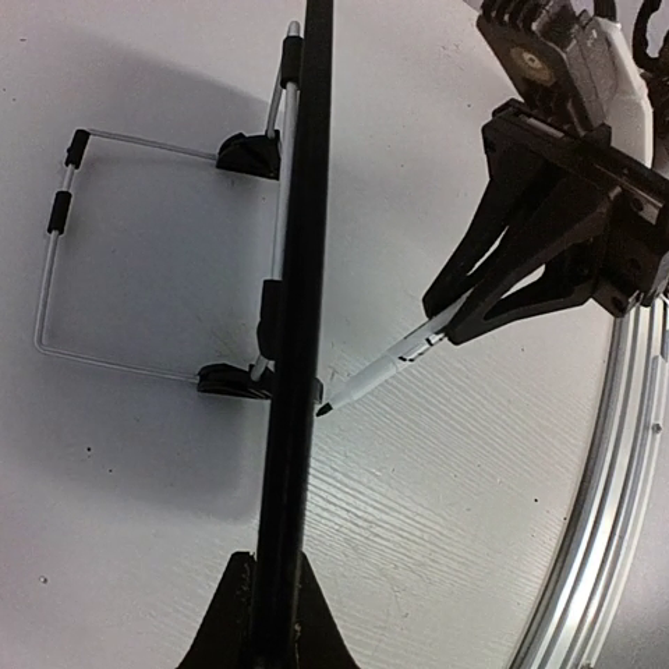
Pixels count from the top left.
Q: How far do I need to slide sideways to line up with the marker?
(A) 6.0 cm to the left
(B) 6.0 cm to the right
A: (B)
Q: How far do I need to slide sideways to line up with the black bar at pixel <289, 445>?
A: 0.2 cm to the right
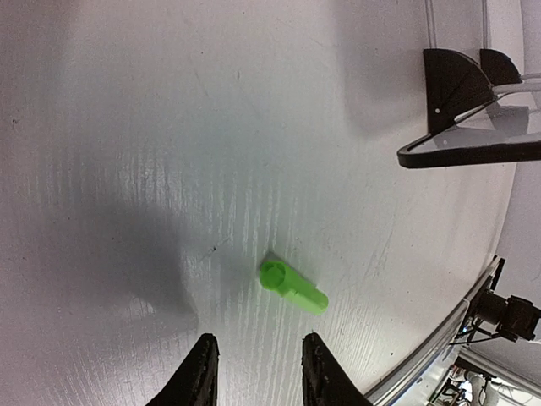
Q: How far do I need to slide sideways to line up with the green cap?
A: 0.6 cm to the right
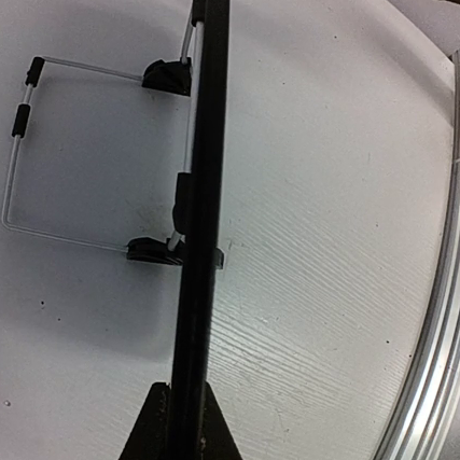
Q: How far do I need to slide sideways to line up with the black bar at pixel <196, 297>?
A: 0.2 cm to the right
